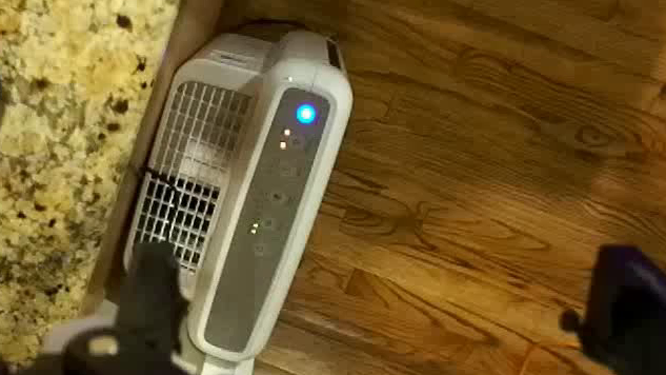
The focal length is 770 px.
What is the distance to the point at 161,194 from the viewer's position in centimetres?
108.7

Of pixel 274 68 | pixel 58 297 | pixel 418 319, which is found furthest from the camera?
pixel 418 319

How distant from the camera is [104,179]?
498 millimetres

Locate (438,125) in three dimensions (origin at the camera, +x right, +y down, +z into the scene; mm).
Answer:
(194, -115, 1492)

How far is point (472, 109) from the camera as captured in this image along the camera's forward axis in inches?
58.44

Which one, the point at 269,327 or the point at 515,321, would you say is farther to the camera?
the point at 515,321

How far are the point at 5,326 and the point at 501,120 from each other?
1127 mm

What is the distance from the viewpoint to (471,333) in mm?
1623

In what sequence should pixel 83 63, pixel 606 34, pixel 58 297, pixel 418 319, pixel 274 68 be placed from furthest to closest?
1. pixel 418 319
2. pixel 606 34
3. pixel 274 68
4. pixel 58 297
5. pixel 83 63

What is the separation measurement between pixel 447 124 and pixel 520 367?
21.40 inches

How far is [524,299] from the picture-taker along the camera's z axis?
1600 millimetres

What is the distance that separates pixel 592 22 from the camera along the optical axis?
1.446 meters

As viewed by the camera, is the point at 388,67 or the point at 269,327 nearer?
the point at 269,327

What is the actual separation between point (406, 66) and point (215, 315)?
632mm

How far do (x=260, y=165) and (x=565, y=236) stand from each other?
0.771 m

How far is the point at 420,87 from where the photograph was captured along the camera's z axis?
1471mm

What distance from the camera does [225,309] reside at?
42.37 inches

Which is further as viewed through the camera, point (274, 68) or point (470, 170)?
point (470, 170)

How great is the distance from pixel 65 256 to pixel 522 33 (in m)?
1.118

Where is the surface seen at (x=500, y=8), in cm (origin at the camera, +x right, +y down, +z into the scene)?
(29.4, -31.8, 143.8)

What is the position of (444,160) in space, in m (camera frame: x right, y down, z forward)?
(0.209, -0.050, 1.512)

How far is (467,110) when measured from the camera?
148.5 centimetres

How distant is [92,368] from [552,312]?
5.221 ft
